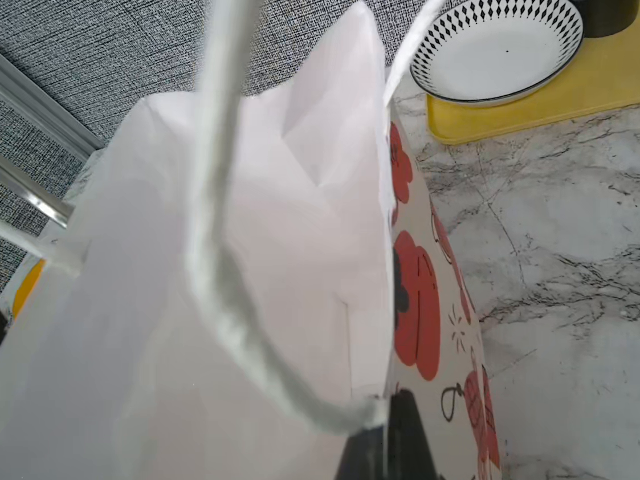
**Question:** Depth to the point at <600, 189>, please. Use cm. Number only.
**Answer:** 32.5

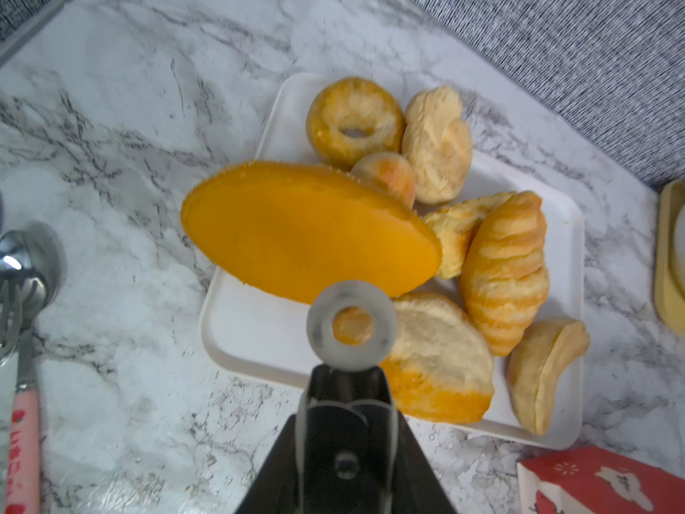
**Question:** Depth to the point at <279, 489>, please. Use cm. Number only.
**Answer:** 6.0

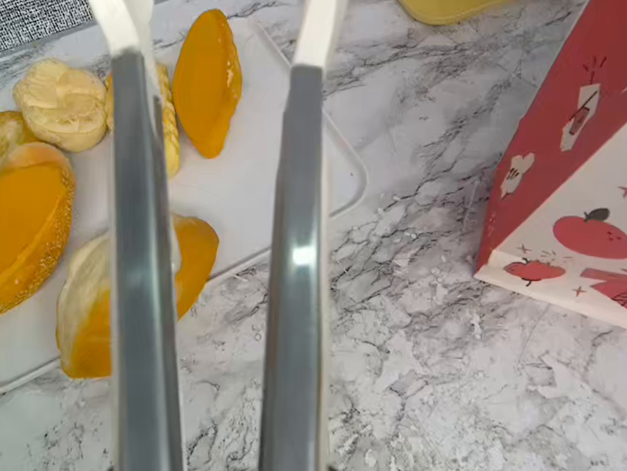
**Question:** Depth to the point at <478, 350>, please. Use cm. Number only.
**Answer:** 39.7

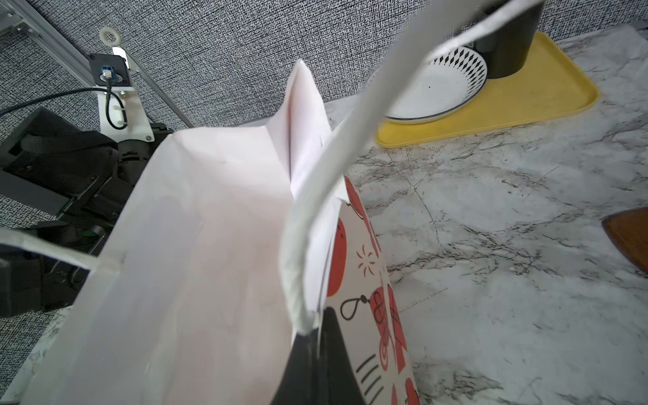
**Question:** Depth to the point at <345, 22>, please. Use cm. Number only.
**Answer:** 46.2

